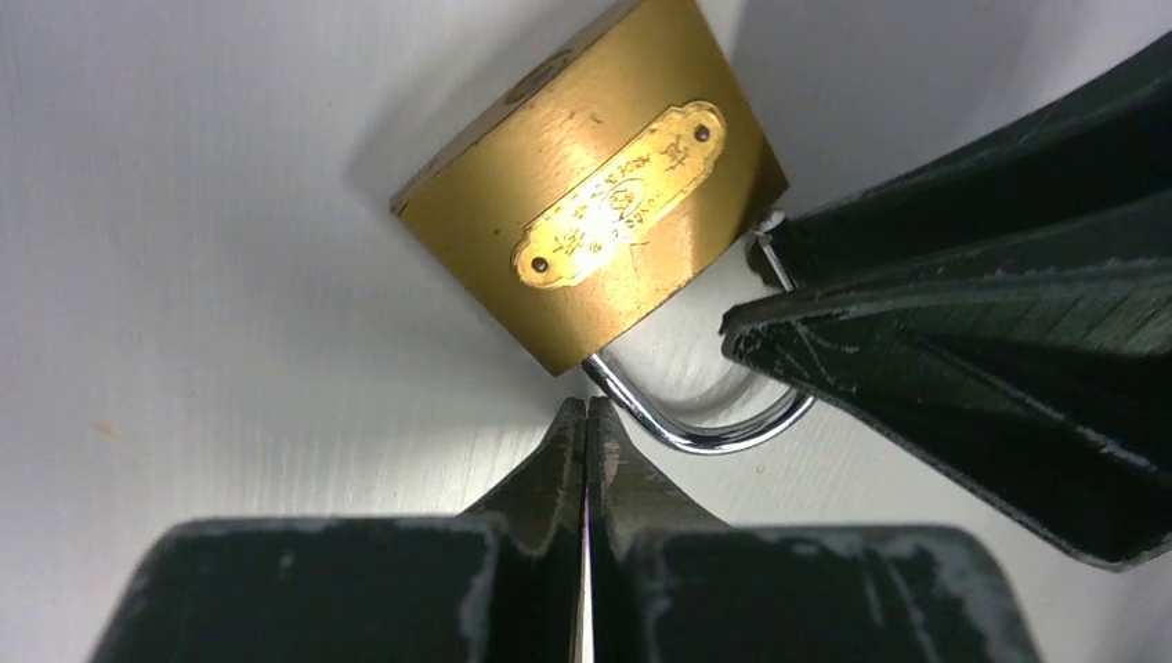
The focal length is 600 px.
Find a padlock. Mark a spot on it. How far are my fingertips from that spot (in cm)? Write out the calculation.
Where the fingertips would meet: pixel (587, 408), depth ≈ 14.9 cm
Padlock: pixel (604, 180), depth ≈ 11.0 cm
Ahead = object depth − fingertip depth = 11.0 − 14.9 = -3.9 cm
Right of the fingertips ≈ 0.4 cm
Down from the fingertips ≈ -4.7 cm
Distance = √(ahead² + right² + down²) = √((-3.9)² + 0.4² + (-4.7)²) = 6.1 cm
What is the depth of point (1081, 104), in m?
0.101
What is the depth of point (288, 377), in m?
0.124
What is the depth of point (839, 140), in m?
0.144
